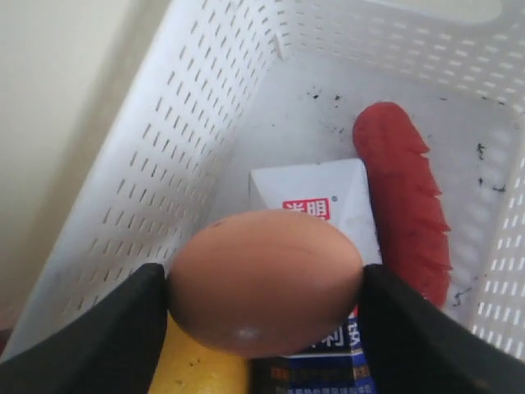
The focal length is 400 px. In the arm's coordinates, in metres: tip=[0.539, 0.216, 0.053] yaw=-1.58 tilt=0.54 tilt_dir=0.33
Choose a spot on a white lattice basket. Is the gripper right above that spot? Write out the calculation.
White lattice basket: at (244, 85)
Spot straight below the gripper: (266, 294)
Error right in the image ≈ -0.022 m
Error up in the image ≈ 0.091 m
Image right, in the arm's axes = (cos(yaw), sin(yaw)) = (cos(-1.58), sin(-1.58)) = (-0.009, -1.000)
Image up, in the arm's axes = (-sin(yaw), cos(yaw)) = (1.000, -0.009)
Move = error right · image right + error up · image up = -0.022 · (-0.009, -1.000) + 0.091 · (1.000, -0.009) = (0.091, 0.021) m
Goal = tip + move = (0.539, 0.216) + (0.091, 0.021) = (0.630, 0.237) m
Distance to move = √(0.091² + 0.021²) = 0.093 m
Lined up (within 0.02 m)? 0.093 ≥ 0.02, so no
